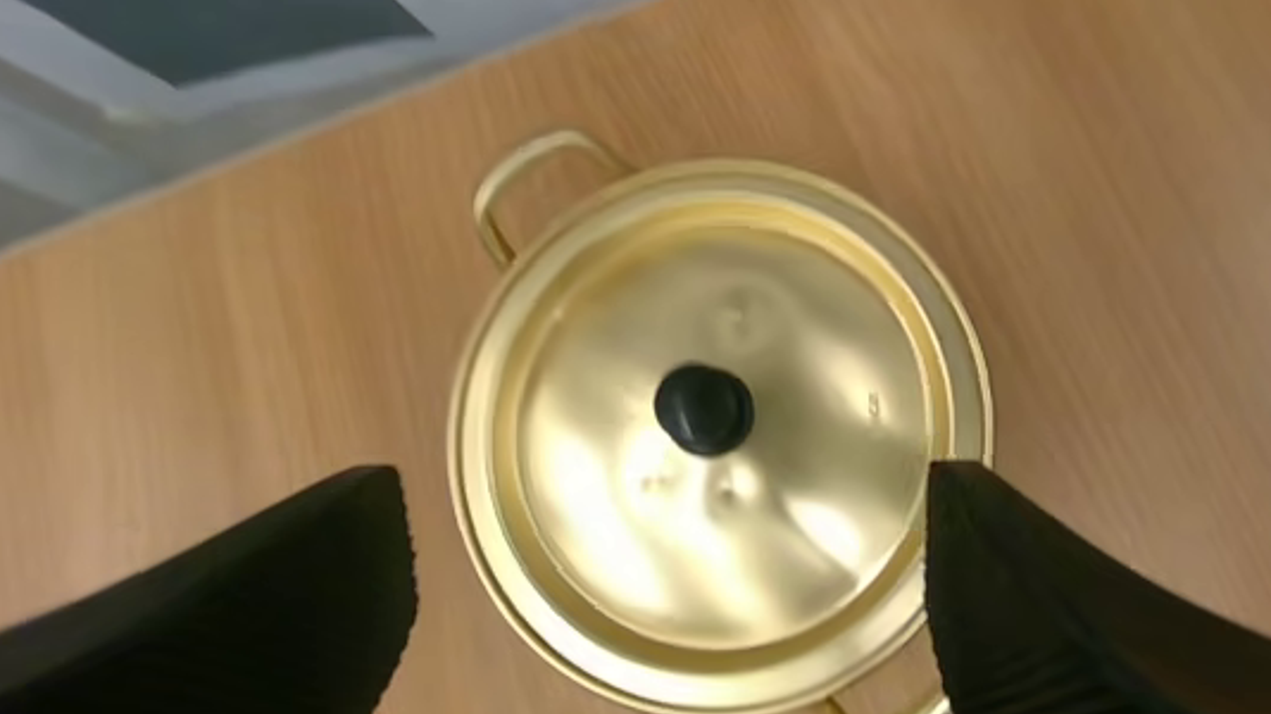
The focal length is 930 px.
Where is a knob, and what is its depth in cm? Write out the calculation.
Location: (705, 408)
Opposite edges: (669, 373), (740, 443)
Size in the image = √((740 − 669)² + (443 − 373)²) = 100 px
Real size ≈ 2.9 cm
Depth = focal length × real size ÷ size in the image = 930 × 2.9 ÷ 100 = 27.0 cm
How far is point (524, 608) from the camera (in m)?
0.288
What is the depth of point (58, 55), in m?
0.428
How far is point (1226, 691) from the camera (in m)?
0.061
